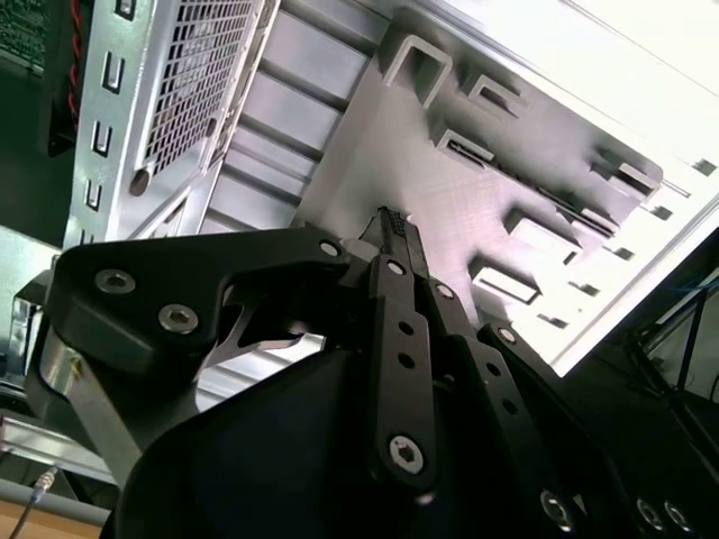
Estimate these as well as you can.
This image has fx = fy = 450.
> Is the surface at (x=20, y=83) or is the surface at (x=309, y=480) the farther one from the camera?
surface at (x=20, y=83)
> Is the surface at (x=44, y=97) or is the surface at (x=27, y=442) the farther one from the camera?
surface at (x=27, y=442)
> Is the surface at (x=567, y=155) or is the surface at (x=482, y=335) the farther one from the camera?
surface at (x=567, y=155)
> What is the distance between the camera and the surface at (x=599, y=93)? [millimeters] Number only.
287
